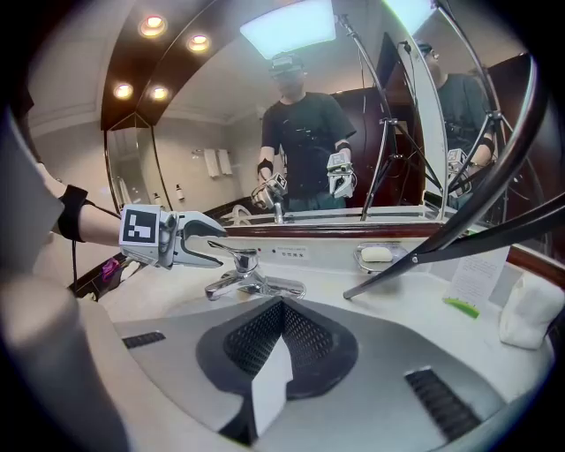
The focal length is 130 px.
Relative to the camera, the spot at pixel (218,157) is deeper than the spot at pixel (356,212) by 85.5 centimetres.
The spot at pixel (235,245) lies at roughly 45.5 centimetres from the camera.
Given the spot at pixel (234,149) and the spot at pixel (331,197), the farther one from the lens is the spot at pixel (234,149).
